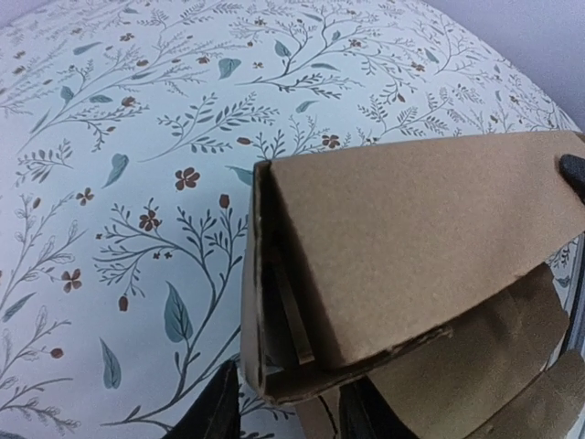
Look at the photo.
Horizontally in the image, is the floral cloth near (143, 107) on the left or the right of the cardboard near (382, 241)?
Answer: left
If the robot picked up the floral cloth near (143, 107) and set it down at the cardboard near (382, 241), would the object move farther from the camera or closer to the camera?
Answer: closer
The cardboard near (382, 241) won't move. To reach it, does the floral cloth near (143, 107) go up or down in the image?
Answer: down
